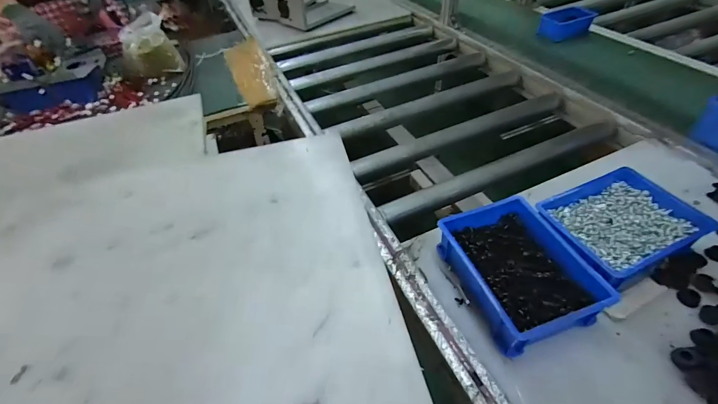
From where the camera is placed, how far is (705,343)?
0.422 m

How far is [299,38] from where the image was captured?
1.266m

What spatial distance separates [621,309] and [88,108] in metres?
1.293

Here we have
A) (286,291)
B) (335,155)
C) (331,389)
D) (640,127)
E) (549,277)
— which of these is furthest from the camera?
(640,127)

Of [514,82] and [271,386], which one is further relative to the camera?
[514,82]

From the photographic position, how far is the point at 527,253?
51.5cm

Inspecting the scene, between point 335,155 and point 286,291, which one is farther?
point 335,155

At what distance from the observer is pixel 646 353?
43.1cm

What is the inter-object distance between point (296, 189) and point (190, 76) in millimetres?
810

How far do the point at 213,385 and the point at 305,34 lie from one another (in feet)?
3.993

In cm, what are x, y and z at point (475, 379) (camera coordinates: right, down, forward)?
(14.1, 21.5, 42.0)

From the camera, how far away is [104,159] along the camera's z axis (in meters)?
0.727

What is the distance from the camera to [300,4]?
3.975ft

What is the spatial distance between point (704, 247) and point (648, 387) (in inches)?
10.11

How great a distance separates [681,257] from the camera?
1.625 feet

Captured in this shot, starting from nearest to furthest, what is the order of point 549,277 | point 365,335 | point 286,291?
point 365,335, point 286,291, point 549,277

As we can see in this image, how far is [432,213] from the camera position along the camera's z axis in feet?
2.186

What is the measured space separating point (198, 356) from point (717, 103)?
0.940 m

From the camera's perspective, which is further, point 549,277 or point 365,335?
point 549,277

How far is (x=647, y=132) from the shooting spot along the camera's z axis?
2.306 feet

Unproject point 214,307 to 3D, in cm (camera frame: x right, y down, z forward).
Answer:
(-17.9, 13.1, 42.9)

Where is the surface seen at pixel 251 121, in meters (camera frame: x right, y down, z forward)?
(-0.313, -0.233, 1.008)

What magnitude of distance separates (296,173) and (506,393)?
0.428 metres
